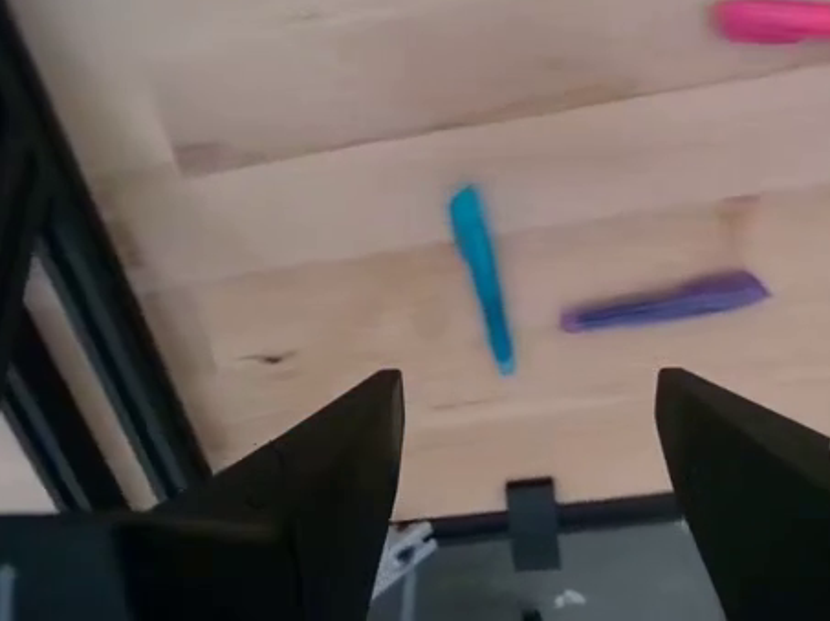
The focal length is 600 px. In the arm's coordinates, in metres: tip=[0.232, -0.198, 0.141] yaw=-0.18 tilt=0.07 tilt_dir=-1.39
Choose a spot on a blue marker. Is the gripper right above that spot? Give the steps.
Blue marker: at (466, 207)
Where the gripper would land: (497, 195)
Error right in the image ≈ -0.013 m
Error up in the image ≈ -0.004 m
Image right, in the arm's axes = (cos(yaw), sin(yaw)) = (cos(-0.18), sin(-0.18)) = (0.984, -0.179)
Image up, in the arm's axes = (-sin(yaw), cos(yaw)) = (0.179, 0.984)
Move = error right * image right + error up * image up = -0.013 * (0.984, -0.179) + (-0.004) * (0.179, 0.984) = (-0.014, -0.002) m
Target = tip + move = (0.232, -0.198) + (-0.014, -0.002) = (0.218, -0.200) m
Distance to move = sqrt((-0.014)^2 + (-0.002)^2) = 0.014 m
Lined up (within 0.02 m)? 0.014 < 0.02, so yes
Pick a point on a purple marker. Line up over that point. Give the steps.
Purple marker: at (730, 290)
Where the gripper would land: (497, 195)
Error right in the image ≈ 0.100 m
Error up in the image ≈ -0.039 m
Image right, in the arm's axes = (cos(yaw), sin(yaw)) = (cos(-0.18), sin(-0.18)) = (0.984, -0.179)
Image up, in the arm's axes = (-sin(yaw), cos(yaw)) = (0.179, 0.984)
Move = error right * image right + error up * image up = 0.100 * (0.984, -0.179) + (-0.039) * (0.179, 0.984) = (0.091, -0.056) m
Target = tip + move = (0.232, -0.198) + (0.091, -0.056) = (0.323, -0.254) m
Distance to move = sqrt(0.091^2 + (-0.056)^2) = 0.107 m
Lined up already (within 0.02 m)? 0.107 >= 0.02, so no
